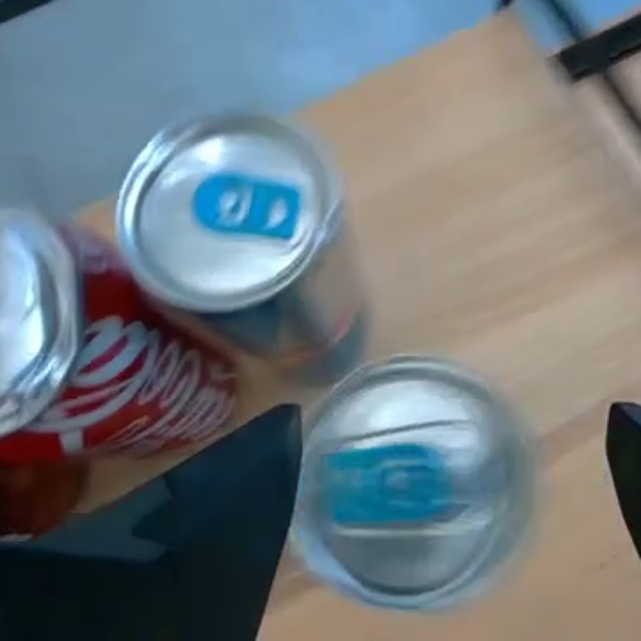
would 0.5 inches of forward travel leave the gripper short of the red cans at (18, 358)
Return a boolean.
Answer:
True
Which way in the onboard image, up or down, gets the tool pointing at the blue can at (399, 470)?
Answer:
Down.
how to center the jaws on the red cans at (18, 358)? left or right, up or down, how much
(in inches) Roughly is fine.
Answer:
4 inches left / 0 inches up.
